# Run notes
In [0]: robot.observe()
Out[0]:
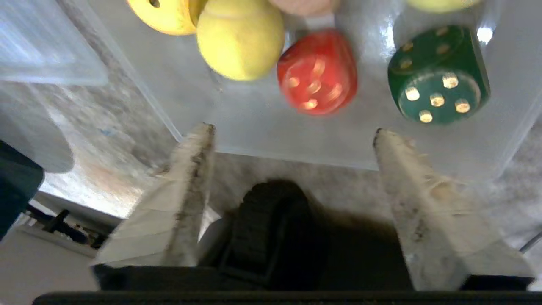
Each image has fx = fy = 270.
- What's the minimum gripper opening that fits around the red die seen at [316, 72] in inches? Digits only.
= 2.2
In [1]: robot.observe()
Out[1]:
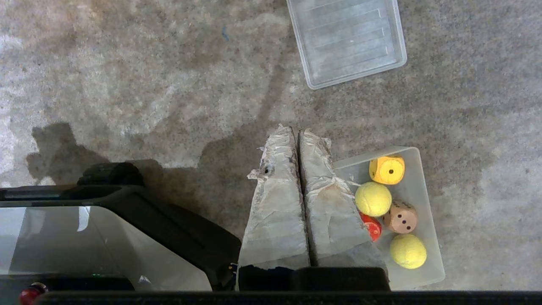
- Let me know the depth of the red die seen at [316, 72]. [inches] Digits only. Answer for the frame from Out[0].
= 7.3
